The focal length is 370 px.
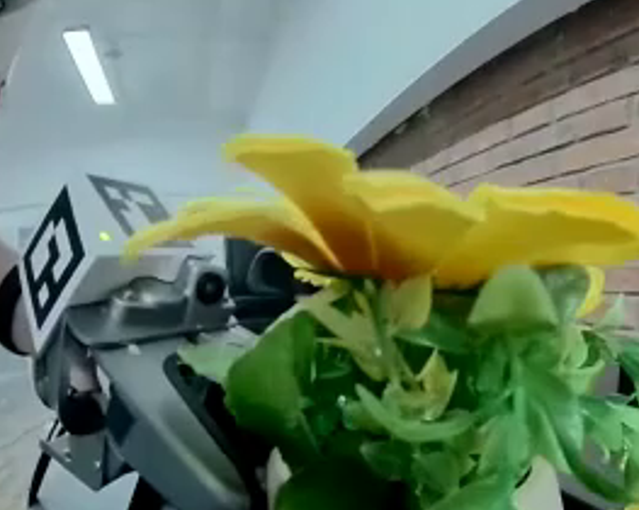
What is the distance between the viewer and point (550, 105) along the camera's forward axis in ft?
2.19

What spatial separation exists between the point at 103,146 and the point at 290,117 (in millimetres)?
2538

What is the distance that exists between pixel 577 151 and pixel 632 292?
0.954 ft

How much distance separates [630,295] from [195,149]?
439.7cm

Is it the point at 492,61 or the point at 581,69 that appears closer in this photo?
the point at 581,69

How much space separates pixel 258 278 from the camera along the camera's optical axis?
1.09m

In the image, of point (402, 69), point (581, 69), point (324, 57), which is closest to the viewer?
point (581, 69)

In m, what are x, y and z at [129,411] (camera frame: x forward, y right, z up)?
(0.132, -0.076, -0.056)

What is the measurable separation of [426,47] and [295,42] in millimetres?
1540

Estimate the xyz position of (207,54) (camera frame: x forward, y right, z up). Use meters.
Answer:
(3.297, -1.010, 1.773)

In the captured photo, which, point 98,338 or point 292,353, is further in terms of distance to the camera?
point 98,338

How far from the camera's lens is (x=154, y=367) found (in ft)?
0.52

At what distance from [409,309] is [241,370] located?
0.04 meters

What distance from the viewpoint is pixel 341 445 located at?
0.07 metres

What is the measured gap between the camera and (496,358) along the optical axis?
0.208 feet

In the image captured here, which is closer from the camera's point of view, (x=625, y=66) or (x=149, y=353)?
(x=149, y=353)

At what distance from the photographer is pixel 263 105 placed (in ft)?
10.55

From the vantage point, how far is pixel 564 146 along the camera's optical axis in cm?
63.1

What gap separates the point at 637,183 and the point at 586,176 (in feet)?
0.35

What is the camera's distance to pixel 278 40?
8.781ft

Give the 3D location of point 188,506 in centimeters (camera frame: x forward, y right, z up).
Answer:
(11.2, -5.2, -8.5)

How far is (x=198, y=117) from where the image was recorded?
13.737 feet

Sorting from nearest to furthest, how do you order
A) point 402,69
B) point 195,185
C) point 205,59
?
point 402,69 < point 205,59 < point 195,185
